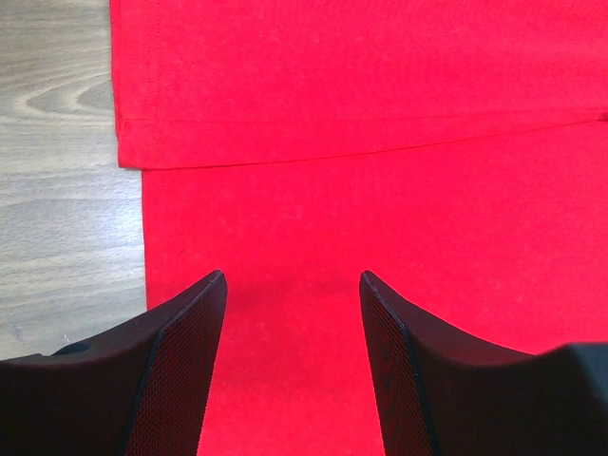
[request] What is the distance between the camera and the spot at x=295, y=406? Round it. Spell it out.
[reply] Twenty-three centimetres.
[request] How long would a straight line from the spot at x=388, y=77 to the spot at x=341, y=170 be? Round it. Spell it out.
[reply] Seven centimetres.
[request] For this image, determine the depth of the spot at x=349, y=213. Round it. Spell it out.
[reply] Twenty-four centimetres.
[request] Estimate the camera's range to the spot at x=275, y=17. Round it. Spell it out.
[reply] Twenty-three centimetres.
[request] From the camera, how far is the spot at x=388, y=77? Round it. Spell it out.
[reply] Twenty-four centimetres.
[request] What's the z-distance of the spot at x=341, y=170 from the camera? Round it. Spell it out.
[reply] Twenty-four centimetres.
